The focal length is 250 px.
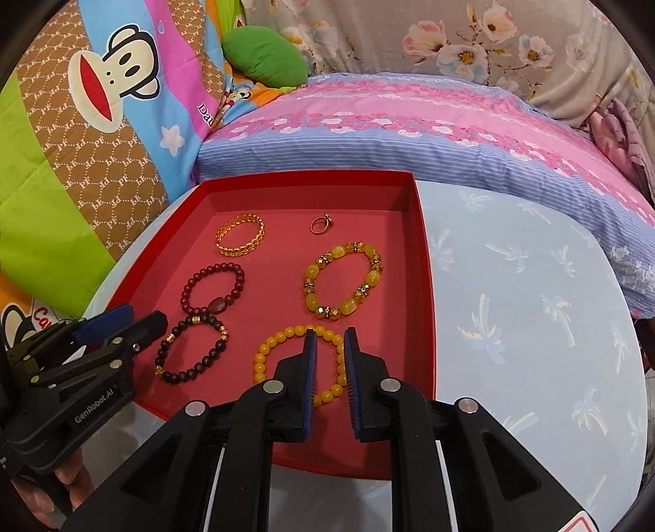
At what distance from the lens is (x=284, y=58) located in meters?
0.613

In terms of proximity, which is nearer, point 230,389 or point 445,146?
point 230,389

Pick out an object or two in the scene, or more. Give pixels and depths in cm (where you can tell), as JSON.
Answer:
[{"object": "shallow red cardboard tray", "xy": [424, 262], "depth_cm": 15.1}, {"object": "small gold ring", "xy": [320, 224]}, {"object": "yellow beaded bracelet", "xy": [262, 360]}]

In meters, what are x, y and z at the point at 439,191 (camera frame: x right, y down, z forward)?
(0.136, -0.103, 0.278)

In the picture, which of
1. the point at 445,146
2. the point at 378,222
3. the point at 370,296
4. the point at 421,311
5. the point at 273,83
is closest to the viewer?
the point at 421,311

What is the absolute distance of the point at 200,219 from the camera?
0.271 m

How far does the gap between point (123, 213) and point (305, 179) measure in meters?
0.276

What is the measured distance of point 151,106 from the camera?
10.67 inches

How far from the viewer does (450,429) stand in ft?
0.205

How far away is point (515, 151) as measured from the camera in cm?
30.1

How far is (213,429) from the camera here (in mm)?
61

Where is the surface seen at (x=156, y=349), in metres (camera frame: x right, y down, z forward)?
(-0.151, 0.065, 0.178)

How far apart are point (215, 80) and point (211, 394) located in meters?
0.663

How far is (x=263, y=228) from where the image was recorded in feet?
0.862

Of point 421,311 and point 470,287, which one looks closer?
point 421,311

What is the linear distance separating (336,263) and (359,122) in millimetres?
309

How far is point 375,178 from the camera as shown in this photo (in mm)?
234

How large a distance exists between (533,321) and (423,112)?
0.468 m
